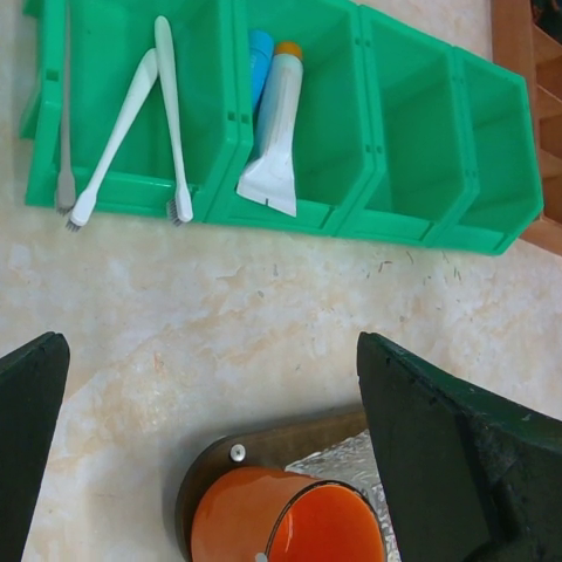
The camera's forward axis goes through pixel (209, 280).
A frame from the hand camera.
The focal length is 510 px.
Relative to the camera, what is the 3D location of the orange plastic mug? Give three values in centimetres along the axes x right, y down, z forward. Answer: (6.3, 16.3, 32.9)
